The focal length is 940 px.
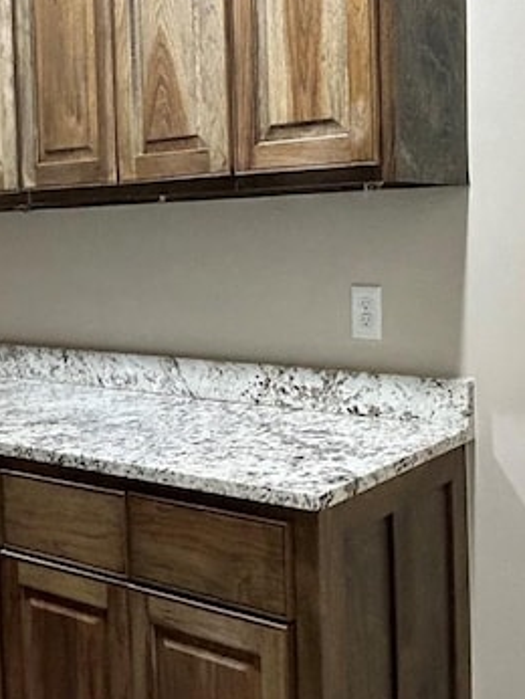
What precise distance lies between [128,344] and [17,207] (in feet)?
1.65

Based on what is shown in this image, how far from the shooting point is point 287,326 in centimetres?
232

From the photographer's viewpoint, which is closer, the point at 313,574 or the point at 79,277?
the point at 313,574

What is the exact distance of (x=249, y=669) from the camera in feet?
5.60

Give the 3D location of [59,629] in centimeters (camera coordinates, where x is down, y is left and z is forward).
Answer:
(56, 40, 202)

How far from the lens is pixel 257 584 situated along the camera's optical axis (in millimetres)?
1665

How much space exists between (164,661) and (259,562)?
33 cm

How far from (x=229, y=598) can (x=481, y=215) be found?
925 millimetres

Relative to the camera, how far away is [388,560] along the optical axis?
1.79 metres

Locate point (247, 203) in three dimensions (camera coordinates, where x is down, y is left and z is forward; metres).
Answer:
(-0.37, 0.04, 2.36)

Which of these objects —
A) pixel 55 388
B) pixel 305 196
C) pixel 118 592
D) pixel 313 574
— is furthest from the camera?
pixel 55 388

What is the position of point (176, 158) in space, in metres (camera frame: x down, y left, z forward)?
(-0.42, 0.18, 2.03)

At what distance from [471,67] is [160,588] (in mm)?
1220

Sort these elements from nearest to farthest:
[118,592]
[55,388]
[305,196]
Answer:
[118,592], [305,196], [55,388]

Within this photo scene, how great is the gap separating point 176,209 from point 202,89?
60 centimetres

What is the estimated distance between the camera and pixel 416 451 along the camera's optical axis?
5.92 feet

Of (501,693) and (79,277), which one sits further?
(79,277)

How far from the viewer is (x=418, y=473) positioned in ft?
6.10

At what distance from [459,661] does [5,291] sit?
1.81 metres

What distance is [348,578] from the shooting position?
5.46ft

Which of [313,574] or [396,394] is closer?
[313,574]

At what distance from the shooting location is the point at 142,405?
2.46 metres

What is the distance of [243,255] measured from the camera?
2390 mm
